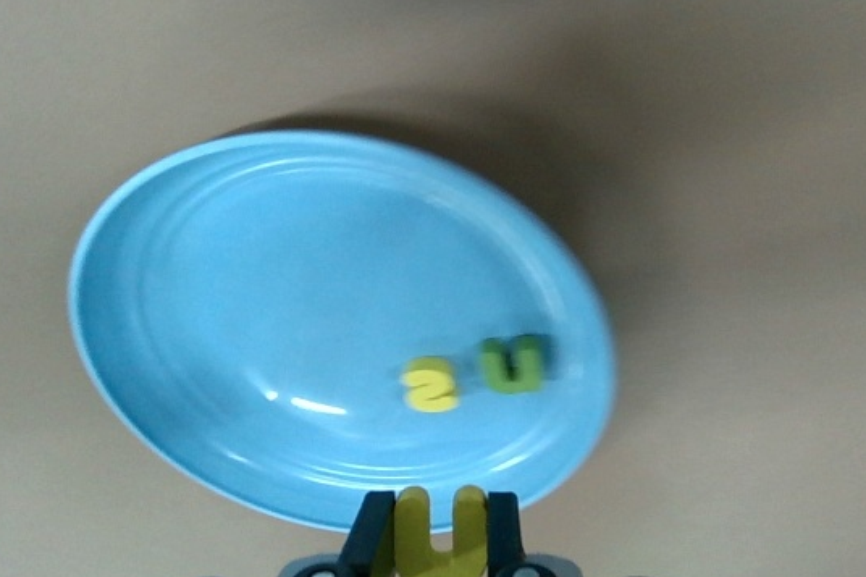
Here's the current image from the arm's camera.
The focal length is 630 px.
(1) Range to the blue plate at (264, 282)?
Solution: Looks like 0.230 meters.
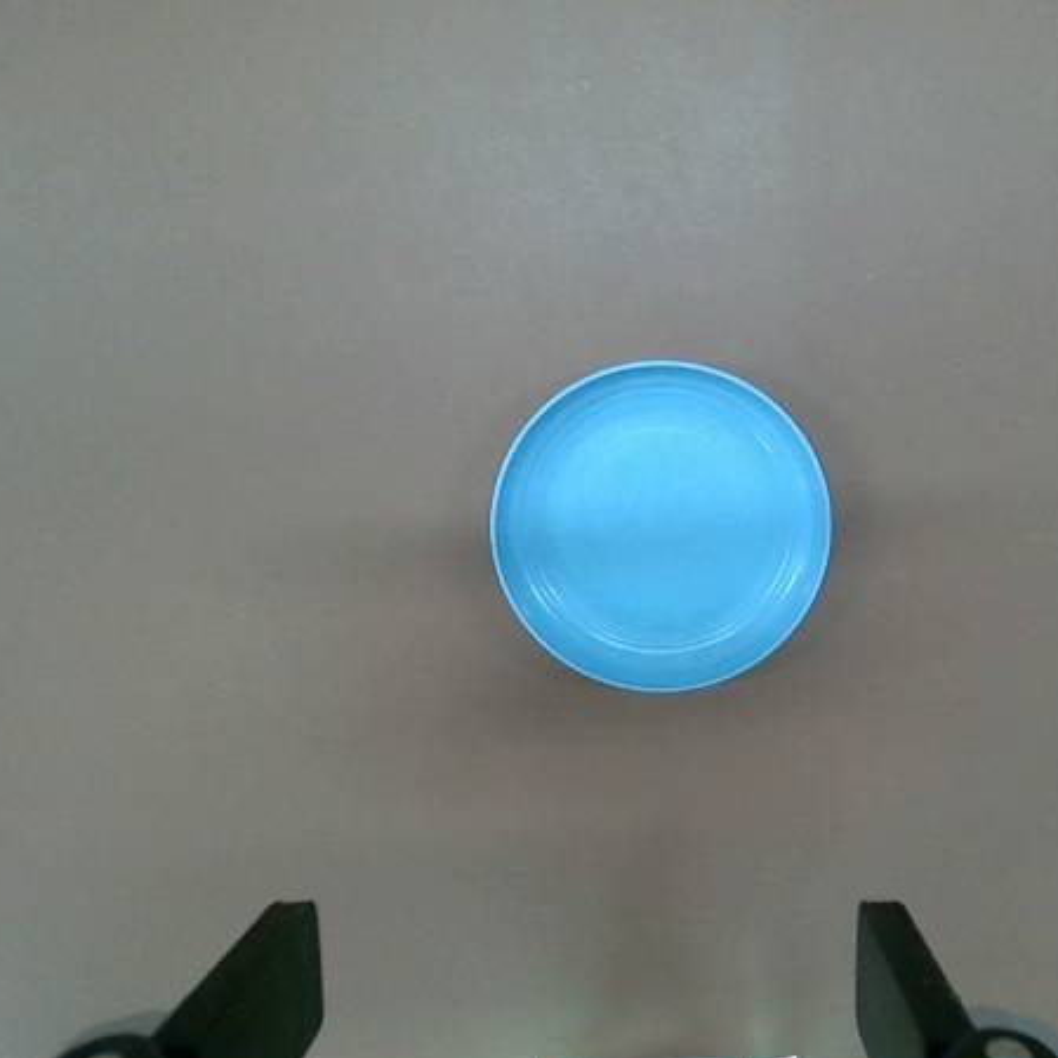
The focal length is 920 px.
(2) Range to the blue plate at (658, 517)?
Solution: Looks like 0.546 meters.
